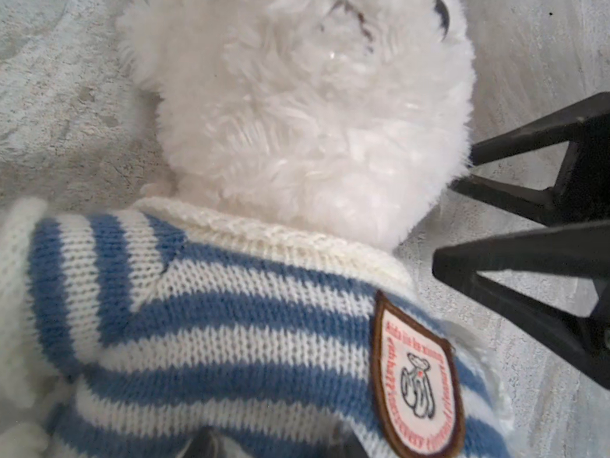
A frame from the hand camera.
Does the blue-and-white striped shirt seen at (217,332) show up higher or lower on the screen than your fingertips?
higher
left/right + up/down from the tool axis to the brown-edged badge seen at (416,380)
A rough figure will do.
4 cm right, 1 cm up
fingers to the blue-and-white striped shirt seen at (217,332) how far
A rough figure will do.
3 cm
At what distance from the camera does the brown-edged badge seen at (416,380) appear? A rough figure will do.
10 cm
